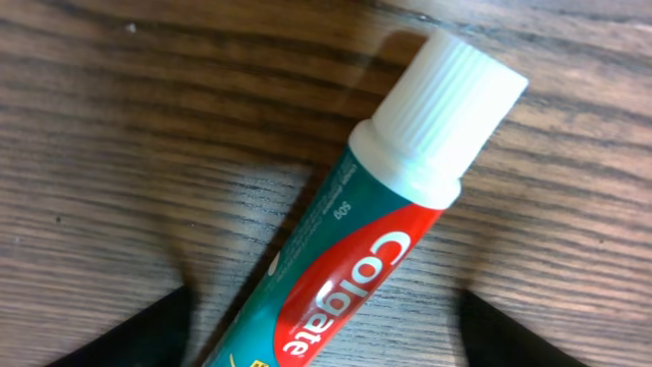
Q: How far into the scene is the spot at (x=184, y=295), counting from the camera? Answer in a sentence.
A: Its depth is about 8.5 cm.
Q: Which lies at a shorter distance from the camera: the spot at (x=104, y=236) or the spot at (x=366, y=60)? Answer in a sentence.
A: The spot at (x=366, y=60) is nearer.
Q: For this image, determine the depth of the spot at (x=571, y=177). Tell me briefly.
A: Estimated at 7.5 cm.
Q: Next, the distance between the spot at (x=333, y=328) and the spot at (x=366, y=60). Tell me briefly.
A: Around 5.7 cm, point to point.
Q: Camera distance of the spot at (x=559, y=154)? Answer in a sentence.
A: The spot at (x=559, y=154) sits about 7.2 cm away.
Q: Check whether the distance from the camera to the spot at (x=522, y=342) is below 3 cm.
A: Nope.
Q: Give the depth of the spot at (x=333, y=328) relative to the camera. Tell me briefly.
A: Somewhere near 7.4 cm.
